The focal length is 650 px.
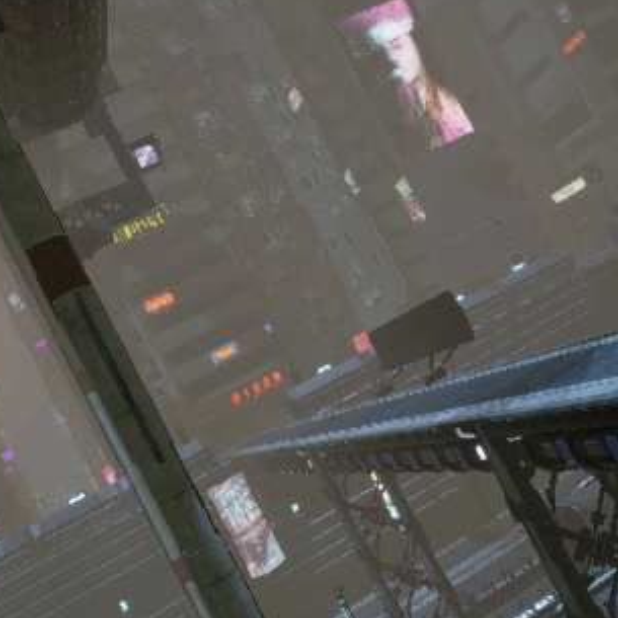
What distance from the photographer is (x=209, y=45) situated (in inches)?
2413

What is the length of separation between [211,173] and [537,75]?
45144 mm

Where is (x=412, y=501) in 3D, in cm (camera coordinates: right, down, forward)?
(671, 1298, 4288)

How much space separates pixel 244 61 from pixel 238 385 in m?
30.8

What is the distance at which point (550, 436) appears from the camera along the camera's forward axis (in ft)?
48.1

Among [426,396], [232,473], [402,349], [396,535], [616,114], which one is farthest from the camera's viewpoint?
[616,114]

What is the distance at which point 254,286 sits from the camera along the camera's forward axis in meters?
56.9

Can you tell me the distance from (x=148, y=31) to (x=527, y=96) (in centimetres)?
4788

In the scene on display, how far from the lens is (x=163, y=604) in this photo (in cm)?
3655

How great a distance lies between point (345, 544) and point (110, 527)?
15.0 metres

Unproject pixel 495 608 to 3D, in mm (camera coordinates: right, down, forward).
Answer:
(9097, 14922, 31626)

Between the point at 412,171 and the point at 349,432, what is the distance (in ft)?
143

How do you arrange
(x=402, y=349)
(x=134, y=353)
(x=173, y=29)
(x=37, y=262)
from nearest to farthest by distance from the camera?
(x=37, y=262) → (x=402, y=349) → (x=134, y=353) → (x=173, y=29)

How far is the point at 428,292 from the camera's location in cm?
6405

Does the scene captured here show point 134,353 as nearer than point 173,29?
Yes

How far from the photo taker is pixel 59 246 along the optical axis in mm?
12103

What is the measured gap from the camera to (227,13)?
62166 millimetres

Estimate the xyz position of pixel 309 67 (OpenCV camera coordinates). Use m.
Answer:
(-0.50, -22.46, 66.06)

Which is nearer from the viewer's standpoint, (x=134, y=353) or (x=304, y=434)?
(x=304, y=434)

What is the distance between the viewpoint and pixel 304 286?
196 feet

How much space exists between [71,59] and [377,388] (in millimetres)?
28625

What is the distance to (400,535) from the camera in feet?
139

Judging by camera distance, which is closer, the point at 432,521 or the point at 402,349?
the point at 402,349
